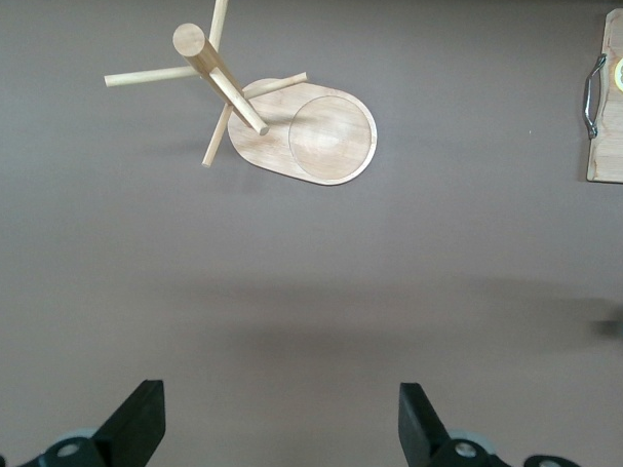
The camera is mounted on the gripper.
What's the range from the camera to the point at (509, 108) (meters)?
0.581 meters from the camera.
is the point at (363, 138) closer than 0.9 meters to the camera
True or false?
true
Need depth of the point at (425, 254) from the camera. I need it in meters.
0.599 meters or so.
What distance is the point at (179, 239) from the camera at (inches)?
That's 23.7 inches.
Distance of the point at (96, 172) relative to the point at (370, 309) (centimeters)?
About 46.1 centimeters apart.
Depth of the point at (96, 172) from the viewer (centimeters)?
The camera is 59.5 centimeters from the point at (96, 172).
